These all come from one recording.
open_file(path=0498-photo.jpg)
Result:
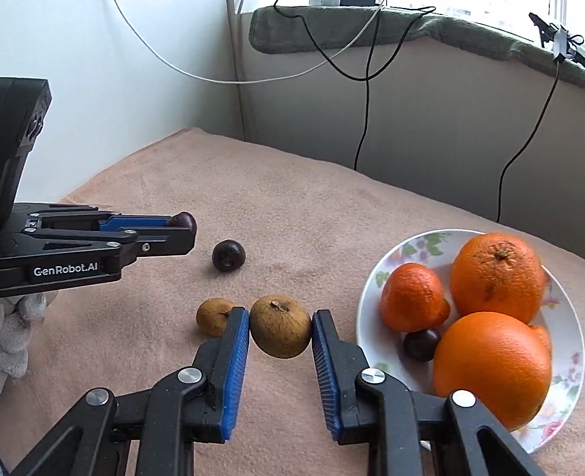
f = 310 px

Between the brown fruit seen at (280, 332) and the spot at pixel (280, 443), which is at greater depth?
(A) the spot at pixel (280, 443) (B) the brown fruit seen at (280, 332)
A
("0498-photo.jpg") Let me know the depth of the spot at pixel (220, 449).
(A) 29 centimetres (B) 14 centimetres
B
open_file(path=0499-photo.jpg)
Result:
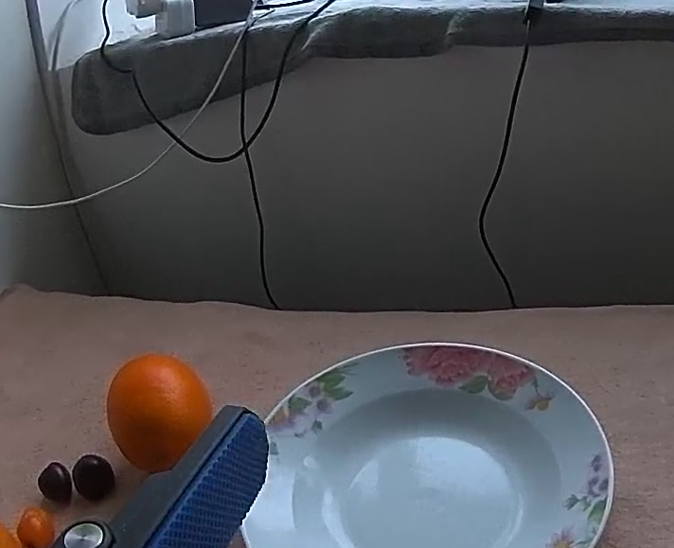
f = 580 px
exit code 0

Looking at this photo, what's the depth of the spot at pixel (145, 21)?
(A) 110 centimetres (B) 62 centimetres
B
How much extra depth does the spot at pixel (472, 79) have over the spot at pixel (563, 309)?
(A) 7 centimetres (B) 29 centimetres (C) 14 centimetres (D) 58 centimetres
A
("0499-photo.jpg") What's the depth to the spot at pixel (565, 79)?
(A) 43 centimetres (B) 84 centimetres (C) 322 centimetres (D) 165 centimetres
A
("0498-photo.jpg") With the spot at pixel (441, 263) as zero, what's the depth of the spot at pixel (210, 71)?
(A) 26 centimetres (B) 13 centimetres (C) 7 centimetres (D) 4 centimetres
A
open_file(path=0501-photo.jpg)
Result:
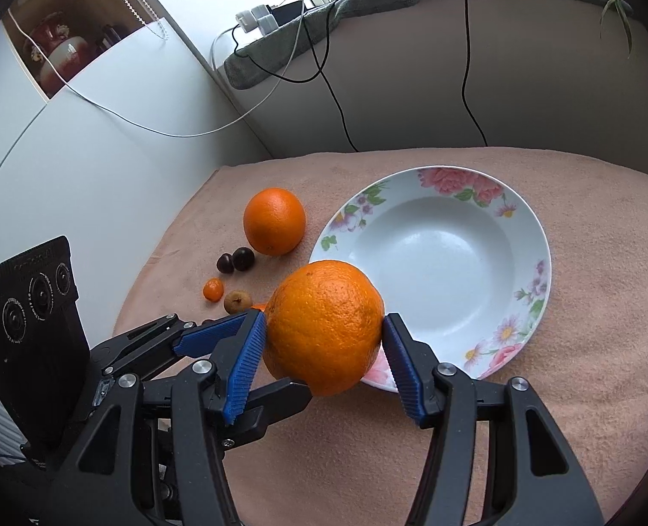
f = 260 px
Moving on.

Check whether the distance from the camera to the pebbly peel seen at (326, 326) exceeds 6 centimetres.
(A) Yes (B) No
A
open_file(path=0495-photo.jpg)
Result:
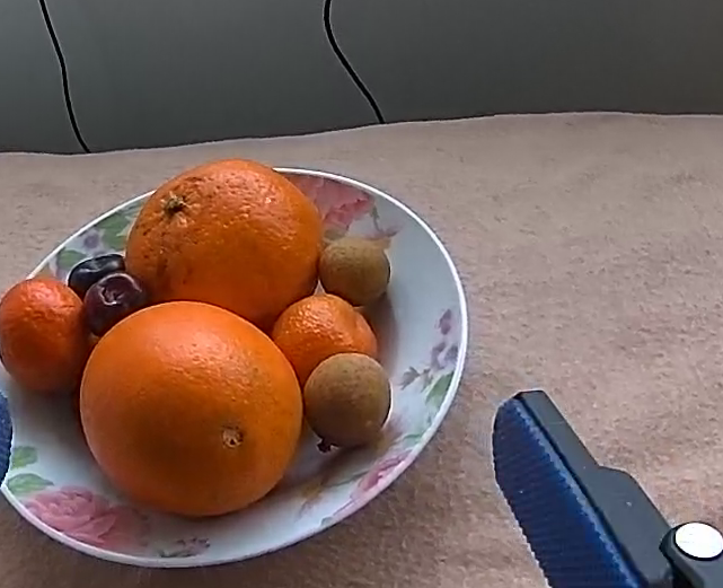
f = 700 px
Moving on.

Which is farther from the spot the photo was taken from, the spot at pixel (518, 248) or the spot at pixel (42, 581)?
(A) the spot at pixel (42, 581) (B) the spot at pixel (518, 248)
B
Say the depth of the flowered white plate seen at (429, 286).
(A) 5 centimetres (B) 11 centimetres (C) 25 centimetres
C
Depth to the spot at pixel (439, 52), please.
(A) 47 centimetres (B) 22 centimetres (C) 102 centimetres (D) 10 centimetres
A
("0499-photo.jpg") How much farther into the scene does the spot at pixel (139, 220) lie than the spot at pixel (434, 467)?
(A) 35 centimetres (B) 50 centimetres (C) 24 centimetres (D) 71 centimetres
A
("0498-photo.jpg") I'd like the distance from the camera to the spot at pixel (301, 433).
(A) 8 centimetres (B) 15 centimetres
B
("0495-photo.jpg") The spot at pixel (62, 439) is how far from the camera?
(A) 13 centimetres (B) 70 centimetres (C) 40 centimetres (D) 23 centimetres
D
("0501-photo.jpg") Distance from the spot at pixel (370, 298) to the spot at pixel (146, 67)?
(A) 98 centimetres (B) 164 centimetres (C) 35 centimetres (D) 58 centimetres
D
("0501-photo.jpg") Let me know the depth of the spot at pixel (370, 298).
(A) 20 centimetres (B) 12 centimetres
B
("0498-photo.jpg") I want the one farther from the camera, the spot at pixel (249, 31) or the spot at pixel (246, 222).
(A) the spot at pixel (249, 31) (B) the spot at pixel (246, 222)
A
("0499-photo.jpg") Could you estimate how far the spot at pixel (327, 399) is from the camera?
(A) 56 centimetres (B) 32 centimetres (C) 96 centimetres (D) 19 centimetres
B
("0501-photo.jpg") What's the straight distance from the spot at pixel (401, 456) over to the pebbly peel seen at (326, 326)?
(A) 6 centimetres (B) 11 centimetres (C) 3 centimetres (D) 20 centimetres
B
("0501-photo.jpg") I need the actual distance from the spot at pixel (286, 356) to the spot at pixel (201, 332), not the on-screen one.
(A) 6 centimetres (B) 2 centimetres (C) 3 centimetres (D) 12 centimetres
A
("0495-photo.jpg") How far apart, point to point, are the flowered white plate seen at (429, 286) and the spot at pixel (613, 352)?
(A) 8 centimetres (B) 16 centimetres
A
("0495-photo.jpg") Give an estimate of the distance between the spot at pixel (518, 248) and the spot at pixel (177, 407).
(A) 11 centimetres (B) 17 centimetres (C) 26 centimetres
B
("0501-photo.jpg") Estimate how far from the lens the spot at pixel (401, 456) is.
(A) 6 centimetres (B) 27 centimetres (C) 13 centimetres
C
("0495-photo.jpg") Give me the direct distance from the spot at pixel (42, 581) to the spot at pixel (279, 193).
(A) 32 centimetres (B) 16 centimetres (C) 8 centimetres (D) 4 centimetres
B
